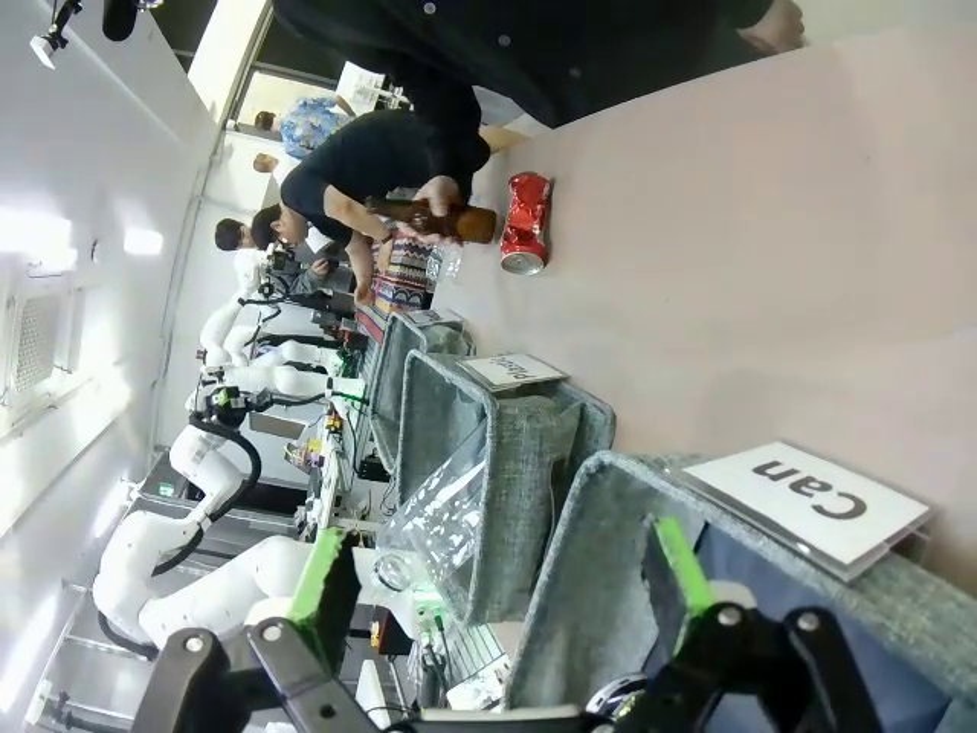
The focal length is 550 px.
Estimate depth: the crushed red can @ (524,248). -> 62.0 centimetres
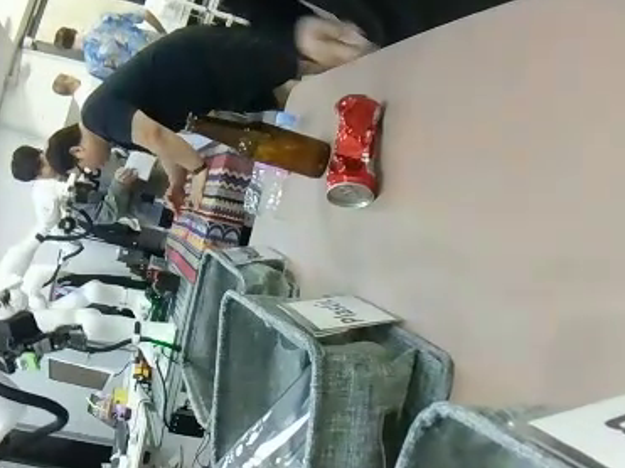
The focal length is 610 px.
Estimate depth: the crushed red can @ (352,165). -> 62.5 centimetres
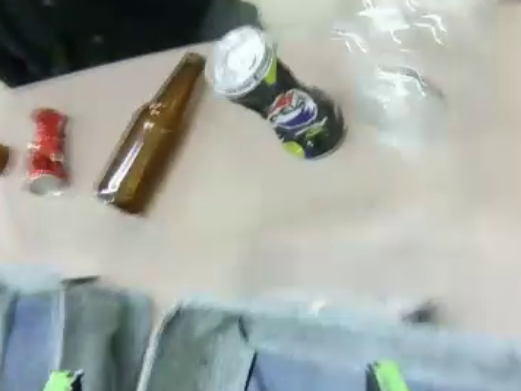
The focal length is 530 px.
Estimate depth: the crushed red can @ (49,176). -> 67.7 centimetres
